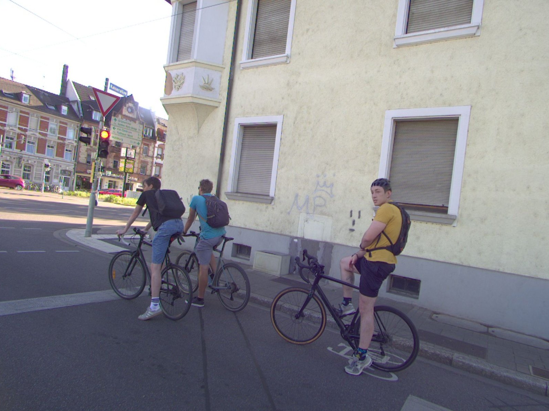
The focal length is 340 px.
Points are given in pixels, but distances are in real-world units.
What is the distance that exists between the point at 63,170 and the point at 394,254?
62.4 metres

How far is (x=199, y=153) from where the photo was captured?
9.75 m

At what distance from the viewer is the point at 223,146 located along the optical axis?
904cm

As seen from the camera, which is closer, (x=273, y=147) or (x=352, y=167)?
(x=352, y=167)

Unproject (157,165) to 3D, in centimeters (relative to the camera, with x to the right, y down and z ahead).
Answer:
(-2306, -761, 6882)

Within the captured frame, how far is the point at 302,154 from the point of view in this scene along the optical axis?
7.81m

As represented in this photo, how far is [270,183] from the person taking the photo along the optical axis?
833 cm

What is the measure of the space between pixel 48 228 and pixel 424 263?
1162cm

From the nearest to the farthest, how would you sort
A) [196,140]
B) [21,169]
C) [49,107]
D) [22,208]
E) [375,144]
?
[375,144] < [196,140] < [22,208] < [21,169] < [49,107]

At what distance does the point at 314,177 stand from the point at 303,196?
1.61 ft

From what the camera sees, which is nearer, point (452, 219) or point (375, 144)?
point (452, 219)

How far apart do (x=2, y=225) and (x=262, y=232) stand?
8.48m

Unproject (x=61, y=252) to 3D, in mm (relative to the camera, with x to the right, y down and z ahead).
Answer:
(-4815, 1036, 7957)

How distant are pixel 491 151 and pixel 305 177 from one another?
3649mm

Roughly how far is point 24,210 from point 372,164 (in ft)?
53.5

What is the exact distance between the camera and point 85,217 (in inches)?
670

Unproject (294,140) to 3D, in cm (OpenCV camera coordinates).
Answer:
(47, -145, 795)

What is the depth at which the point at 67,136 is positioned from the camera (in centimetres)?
5553

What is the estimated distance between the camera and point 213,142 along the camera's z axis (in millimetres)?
9459

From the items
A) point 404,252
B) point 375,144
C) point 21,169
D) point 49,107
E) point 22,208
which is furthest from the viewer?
point 49,107

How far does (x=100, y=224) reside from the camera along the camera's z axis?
15.1m

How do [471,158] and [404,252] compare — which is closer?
[404,252]

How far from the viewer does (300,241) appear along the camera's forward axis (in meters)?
7.62
